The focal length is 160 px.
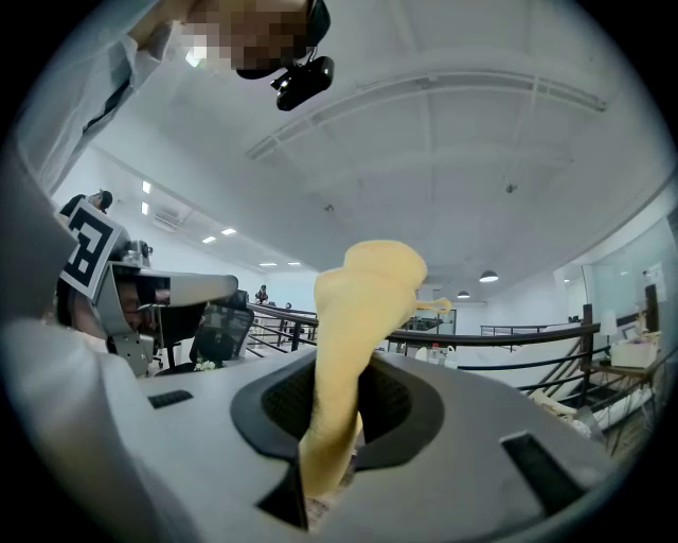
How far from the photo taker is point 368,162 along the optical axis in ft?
7.96

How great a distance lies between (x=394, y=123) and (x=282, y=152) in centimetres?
185.2

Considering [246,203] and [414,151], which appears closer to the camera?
[414,151]

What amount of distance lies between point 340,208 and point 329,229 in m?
0.74

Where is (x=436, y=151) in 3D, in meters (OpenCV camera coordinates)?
(1.487, -1.835, 1.935)

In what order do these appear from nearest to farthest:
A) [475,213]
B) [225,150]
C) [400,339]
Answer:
[400,339] < [225,150] < [475,213]

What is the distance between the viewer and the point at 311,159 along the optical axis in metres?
2.47

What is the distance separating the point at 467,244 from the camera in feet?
12.81

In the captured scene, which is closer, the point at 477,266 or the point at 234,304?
the point at 234,304

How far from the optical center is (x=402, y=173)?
2511mm

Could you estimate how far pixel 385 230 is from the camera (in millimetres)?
4295

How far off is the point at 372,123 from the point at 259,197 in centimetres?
230.3

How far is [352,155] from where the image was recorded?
232.9 cm

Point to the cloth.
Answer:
[360, 309]

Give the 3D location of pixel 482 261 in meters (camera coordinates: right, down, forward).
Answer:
(4.801, -0.265, 4.405)

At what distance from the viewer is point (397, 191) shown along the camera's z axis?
293.7cm

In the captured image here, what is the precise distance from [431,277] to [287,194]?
6.15 metres

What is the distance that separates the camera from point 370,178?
9.024 ft
